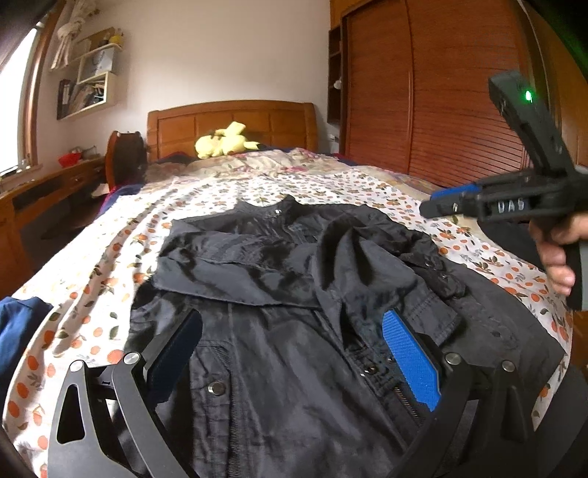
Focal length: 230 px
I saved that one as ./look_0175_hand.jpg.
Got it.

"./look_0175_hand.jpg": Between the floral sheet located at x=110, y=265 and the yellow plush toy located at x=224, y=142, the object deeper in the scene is the yellow plush toy.
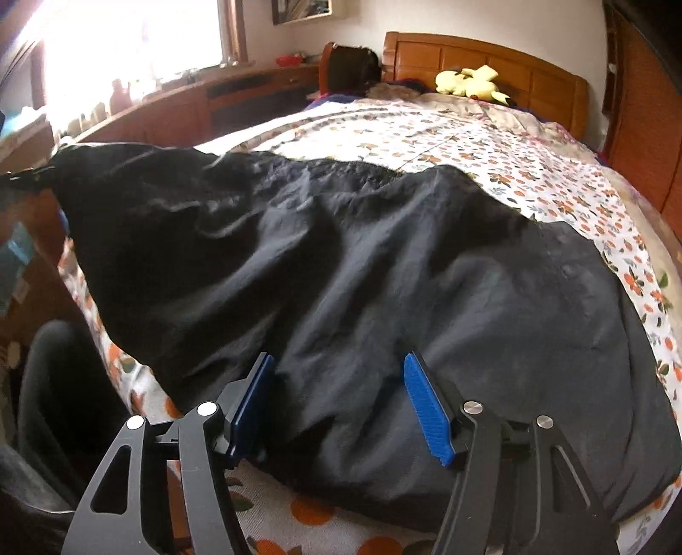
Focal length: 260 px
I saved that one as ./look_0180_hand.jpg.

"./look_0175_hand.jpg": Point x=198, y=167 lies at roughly 4.5 feet from the camera.
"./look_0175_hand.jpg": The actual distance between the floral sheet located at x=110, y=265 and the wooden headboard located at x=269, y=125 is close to 5.8 feet.
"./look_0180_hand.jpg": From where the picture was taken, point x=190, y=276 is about 0.5 feet away.
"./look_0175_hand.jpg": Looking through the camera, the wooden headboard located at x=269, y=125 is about 5.7 feet away.
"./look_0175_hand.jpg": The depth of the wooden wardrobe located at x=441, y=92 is 2.4 feet.
